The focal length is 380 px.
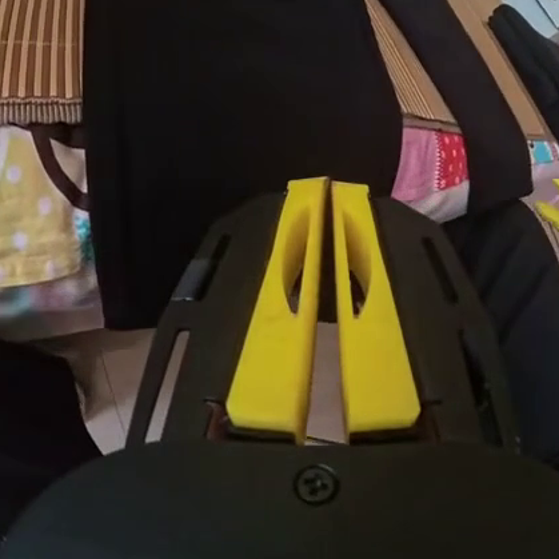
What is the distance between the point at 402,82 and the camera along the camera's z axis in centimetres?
34.5

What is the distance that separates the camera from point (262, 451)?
0.059 metres

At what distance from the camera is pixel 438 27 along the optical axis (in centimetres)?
44.7

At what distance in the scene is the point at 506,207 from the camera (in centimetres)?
50.3

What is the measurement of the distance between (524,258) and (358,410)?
51.4 centimetres

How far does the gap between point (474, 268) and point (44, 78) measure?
0.525 meters

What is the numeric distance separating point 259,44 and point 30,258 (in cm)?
22.0

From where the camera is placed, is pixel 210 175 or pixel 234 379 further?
pixel 210 175

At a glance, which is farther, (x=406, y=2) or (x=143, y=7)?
(x=406, y=2)

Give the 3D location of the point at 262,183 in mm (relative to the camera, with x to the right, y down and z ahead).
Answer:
(-12, -63, 245)

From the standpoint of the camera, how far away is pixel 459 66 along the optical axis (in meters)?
0.440

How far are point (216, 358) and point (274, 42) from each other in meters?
0.275

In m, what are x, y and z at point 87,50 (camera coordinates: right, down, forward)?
(-0.118, -0.125, 0.177)

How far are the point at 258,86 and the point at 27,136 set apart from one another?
158mm

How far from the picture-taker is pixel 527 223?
0.485 metres

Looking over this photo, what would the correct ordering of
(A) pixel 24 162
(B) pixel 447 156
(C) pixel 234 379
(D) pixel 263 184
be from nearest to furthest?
(C) pixel 234 379, (A) pixel 24 162, (D) pixel 263 184, (B) pixel 447 156

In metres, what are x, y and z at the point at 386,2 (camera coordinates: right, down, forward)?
(0.138, -0.372, 0.399)

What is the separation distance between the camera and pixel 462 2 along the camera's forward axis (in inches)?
25.13

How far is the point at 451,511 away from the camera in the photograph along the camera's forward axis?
0.048 meters

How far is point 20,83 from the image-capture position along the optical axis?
0.160 m

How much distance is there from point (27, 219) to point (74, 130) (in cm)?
5.6

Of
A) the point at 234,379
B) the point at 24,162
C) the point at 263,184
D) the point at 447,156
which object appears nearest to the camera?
the point at 234,379

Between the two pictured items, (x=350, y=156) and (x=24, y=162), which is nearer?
(x=24, y=162)
